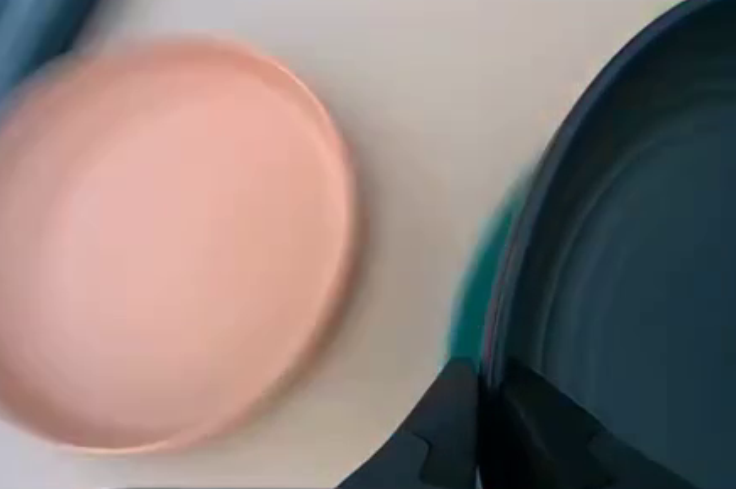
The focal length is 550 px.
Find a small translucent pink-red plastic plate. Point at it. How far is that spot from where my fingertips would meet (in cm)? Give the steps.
Where the fingertips would meet: at (479, 379), depth ≈ 11.0 cm
Small translucent pink-red plastic plate: at (140, 263), depth ≈ 24.9 cm
Forward = object depth - fingertip depth = 24.9 - 11.0 = 13.9 cm
Right of the fingertips ≈ -14.2 cm
Down from the fingertips ≈ -2.8 cm
Straight-line distance = √(forward² + right² + down²) = √(13.9² + (-14.2)² + (-2.8)²) = 20.1 cm
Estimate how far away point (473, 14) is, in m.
0.263
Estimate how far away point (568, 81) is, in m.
0.249
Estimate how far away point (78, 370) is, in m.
0.239
